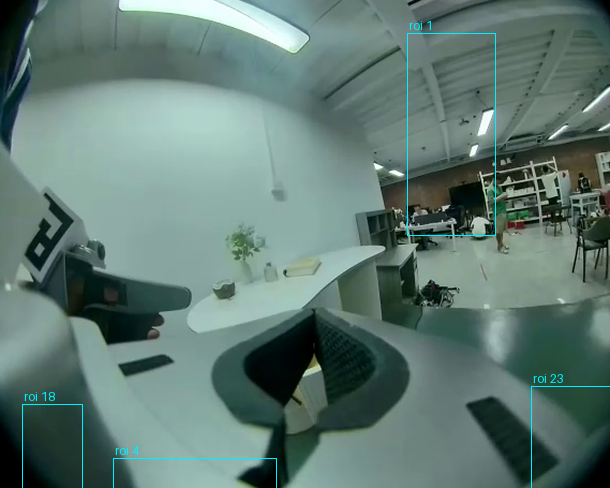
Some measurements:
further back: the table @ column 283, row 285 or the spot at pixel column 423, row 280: The spot at pixel column 423, row 280
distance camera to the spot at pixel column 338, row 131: 172 cm
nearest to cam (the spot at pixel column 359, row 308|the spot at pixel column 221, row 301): The spot at pixel column 221, row 301
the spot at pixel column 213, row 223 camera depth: 86 cm
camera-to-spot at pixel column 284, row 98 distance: 122 cm
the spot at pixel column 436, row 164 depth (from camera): 381 cm
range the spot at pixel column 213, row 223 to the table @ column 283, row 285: 54 cm
